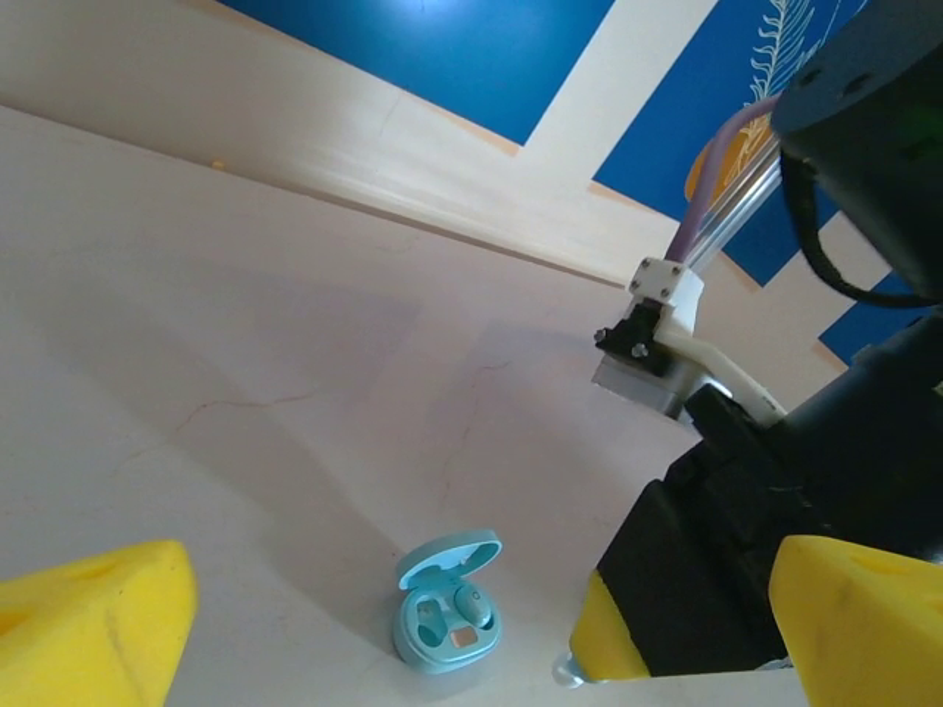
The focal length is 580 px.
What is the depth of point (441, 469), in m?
0.39
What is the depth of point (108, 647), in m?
0.07
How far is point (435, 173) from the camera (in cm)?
66.7
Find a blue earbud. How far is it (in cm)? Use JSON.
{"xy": [473, 603], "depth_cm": 29.5}
